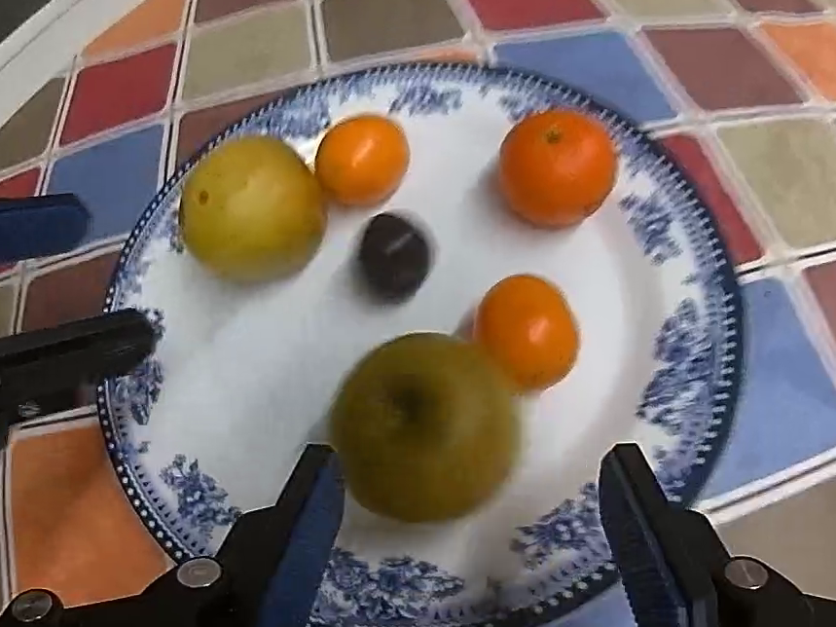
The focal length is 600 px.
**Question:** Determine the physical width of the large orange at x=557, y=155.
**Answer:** That'd be about 3.9 cm.

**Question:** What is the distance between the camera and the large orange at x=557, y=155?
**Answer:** Estimated at 18.8 cm.

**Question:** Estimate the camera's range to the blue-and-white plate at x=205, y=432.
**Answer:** Close to 17.2 cm.

